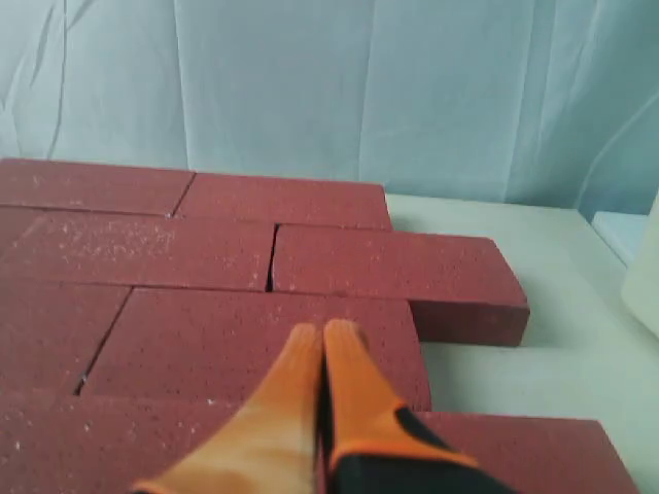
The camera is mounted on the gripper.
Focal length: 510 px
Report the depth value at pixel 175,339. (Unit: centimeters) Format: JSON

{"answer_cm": 39.3}

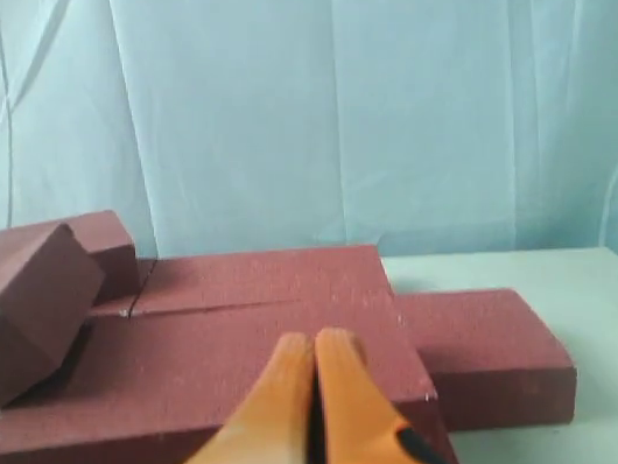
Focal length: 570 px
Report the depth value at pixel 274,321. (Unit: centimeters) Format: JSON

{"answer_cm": 39.5}

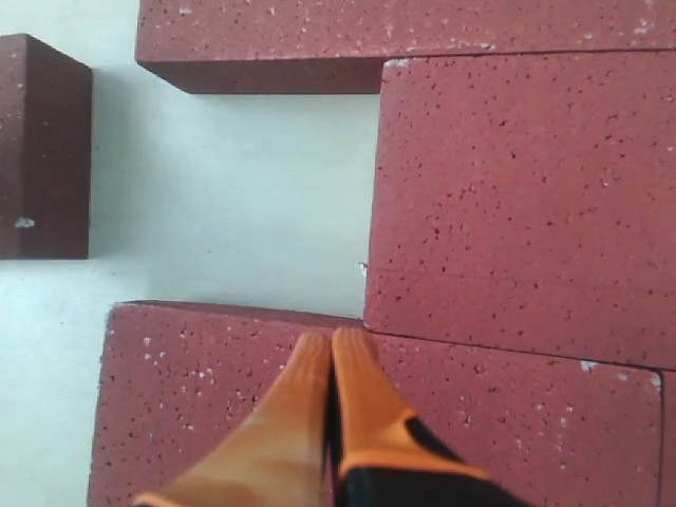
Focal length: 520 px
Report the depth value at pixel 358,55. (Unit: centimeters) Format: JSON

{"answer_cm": 23.3}

